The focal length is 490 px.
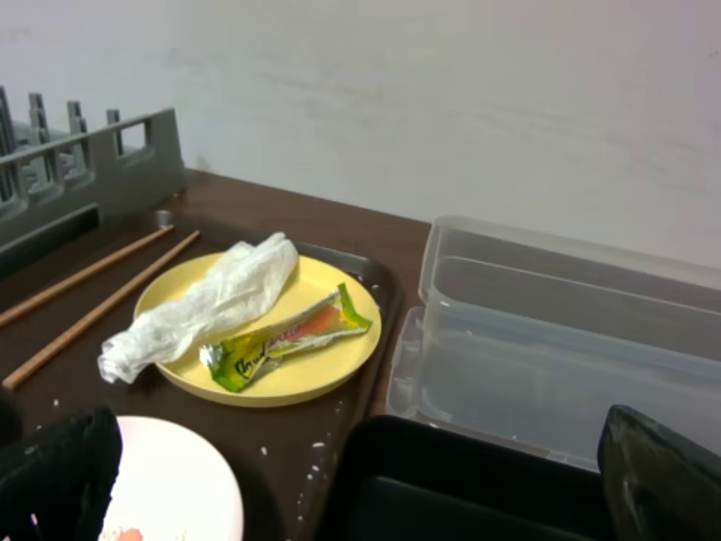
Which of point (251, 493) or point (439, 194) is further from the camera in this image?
point (439, 194)

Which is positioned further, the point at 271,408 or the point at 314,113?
the point at 314,113

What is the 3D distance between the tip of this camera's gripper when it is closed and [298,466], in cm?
20.9

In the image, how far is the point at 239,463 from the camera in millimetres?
280

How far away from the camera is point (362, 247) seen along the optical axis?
541 mm

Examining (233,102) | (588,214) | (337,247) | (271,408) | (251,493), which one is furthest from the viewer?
(233,102)

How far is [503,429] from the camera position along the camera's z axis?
321 mm

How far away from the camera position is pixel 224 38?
1.922 ft

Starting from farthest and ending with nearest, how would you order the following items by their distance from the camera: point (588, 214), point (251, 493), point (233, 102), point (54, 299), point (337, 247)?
point (233, 102)
point (588, 214)
point (337, 247)
point (54, 299)
point (251, 493)

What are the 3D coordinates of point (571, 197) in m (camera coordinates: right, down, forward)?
(0.245, -0.085, 0.567)

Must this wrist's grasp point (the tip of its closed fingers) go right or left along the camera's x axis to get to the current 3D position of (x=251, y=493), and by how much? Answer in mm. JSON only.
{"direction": "left", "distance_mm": 58}

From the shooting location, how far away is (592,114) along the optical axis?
52.4 cm

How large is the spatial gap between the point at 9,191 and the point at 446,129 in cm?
43.6

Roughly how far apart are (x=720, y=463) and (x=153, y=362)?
0.984 feet

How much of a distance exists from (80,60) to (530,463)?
71.6 cm

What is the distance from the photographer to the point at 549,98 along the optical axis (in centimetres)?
52.9

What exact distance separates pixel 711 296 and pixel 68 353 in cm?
47.0

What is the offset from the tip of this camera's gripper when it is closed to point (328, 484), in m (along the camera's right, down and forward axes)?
(-0.017, 0.087, 0.180)

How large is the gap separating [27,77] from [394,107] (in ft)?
1.728

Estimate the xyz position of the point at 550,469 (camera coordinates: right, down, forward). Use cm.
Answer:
(10.8, 11.3, 27.7)

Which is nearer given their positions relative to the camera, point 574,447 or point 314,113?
point 574,447

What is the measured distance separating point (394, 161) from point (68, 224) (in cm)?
36.0

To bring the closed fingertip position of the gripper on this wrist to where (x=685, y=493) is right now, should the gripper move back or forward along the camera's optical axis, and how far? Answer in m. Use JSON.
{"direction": "back", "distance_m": 0.023}

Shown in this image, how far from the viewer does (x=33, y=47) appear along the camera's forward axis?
65.2 cm

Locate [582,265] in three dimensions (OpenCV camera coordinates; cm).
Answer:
(17.0, -0.4, 37.6)

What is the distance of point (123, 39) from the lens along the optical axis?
0.617m

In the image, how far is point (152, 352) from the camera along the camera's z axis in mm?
305
